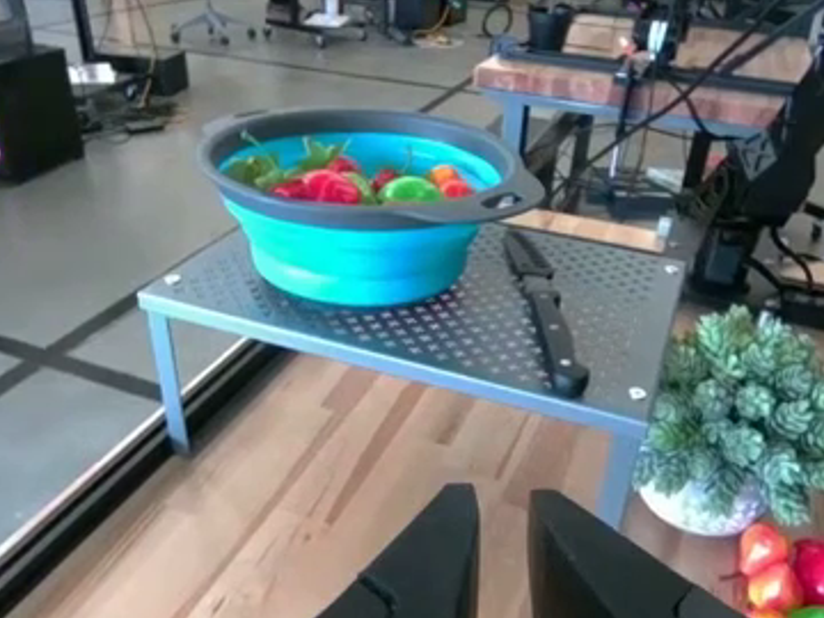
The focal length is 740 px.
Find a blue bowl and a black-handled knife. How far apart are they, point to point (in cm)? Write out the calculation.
Blue bowl: pixel (362, 257), depth: about 41.5 cm
Black-handled knife: pixel (529, 268), depth: about 50.9 cm
Difference in the image plane: about 10.6 cm
Depth difference = 50.9 - 41.5 = 9.4 cm
Total distance = sqrt(difference in the image plane^2 + depth difference^2) = sqrt(10.6^2 + 9.4^2) = 14.2 cm
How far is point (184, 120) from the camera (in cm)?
406.3
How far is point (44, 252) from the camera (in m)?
2.762
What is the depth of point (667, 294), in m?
0.504
